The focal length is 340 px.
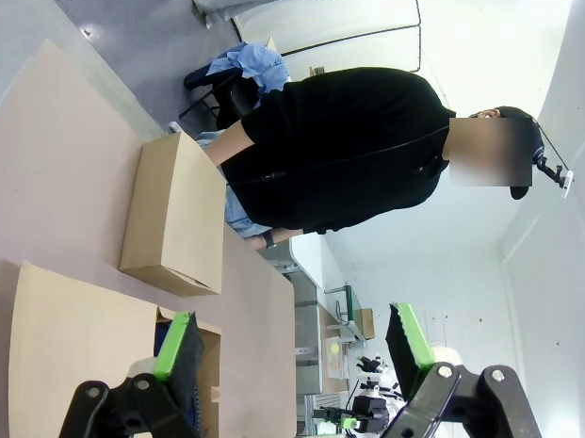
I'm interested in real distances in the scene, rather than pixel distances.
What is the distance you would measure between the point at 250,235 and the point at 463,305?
10.620 ft

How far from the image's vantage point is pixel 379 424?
0.612 meters

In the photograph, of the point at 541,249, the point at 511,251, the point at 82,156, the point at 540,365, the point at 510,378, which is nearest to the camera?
the point at 510,378

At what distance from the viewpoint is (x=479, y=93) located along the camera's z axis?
2810mm

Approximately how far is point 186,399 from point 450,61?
3.302m

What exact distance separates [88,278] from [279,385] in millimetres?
784

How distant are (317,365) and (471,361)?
2.000 metres

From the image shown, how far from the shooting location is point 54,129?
1.232 feet

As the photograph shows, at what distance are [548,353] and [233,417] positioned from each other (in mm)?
3142

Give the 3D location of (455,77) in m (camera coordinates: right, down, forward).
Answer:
(1.519, -1.320, 2.748)

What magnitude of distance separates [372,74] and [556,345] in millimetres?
3092

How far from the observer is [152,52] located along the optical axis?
6.020 feet

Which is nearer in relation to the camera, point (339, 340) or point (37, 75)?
point (37, 75)

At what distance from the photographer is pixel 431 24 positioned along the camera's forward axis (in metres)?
2.438

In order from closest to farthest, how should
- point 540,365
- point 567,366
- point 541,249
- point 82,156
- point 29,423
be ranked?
point 29,423, point 82,156, point 567,366, point 540,365, point 541,249

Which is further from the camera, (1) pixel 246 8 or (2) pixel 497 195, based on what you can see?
(2) pixel 497 195

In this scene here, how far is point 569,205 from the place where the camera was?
2.374m

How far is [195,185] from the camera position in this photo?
0.568m

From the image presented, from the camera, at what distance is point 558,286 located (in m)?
2.441

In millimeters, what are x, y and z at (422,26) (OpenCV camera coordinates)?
(1120, -1657, 2471)

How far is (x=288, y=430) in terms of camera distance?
0.996 metres

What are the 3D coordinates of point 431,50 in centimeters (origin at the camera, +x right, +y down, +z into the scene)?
(124.3, -150.5, 261.5)

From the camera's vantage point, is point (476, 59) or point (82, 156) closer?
point (82, 156)
